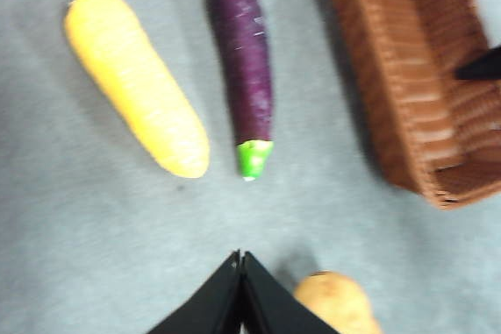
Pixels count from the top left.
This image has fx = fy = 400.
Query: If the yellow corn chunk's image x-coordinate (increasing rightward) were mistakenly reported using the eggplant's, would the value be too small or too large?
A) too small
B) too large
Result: B
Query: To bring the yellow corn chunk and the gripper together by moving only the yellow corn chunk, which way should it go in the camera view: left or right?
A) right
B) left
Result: A
